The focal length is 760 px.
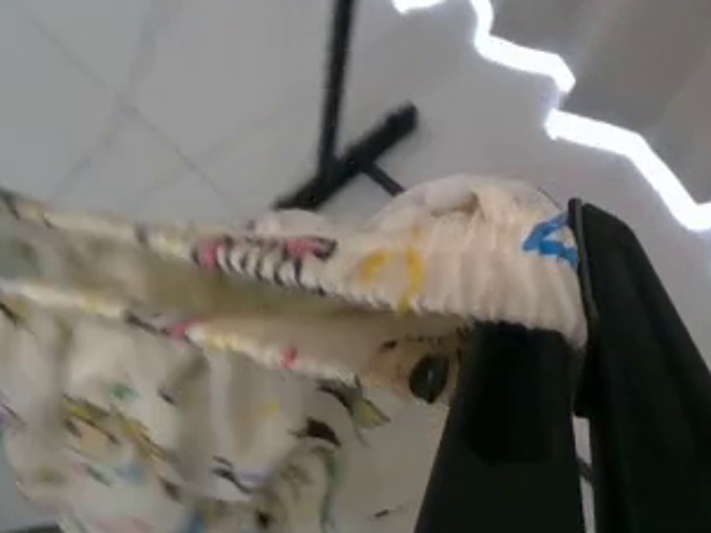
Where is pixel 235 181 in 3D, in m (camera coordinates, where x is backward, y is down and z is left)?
(-1.134, -0.124, 0.167)

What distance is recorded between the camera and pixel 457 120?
1213 mm

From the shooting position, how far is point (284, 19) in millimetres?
1260

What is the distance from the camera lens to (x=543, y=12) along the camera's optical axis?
46.84 inches

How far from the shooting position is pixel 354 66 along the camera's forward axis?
124.0 centimetres

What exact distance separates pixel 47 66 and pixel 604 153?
855mm

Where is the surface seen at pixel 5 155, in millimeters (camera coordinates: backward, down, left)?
(-1109, -151, 460)

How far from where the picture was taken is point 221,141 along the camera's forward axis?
115.9 centimetres

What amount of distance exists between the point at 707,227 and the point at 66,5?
1060mm

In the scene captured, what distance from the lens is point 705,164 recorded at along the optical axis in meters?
1.135

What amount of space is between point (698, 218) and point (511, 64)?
40.9 cm

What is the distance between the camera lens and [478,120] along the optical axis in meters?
1.216

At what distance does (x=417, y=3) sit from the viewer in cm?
129.8

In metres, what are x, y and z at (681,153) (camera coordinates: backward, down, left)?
(-1.164, -0.187, -0.530)

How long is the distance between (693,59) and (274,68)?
645mm

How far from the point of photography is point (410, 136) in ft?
3.916
